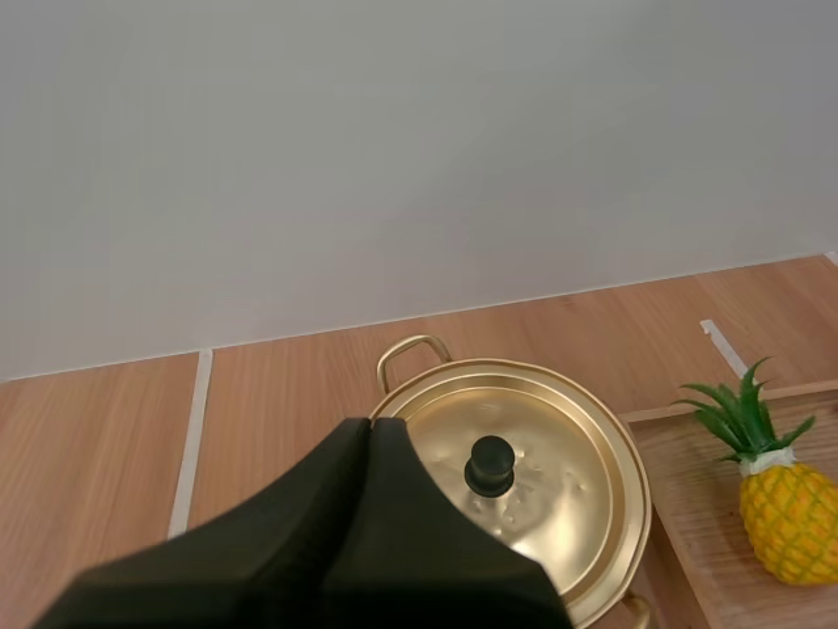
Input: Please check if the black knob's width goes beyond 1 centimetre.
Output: yes
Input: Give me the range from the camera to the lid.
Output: It's roughly 31.2 centimetres from the lens.
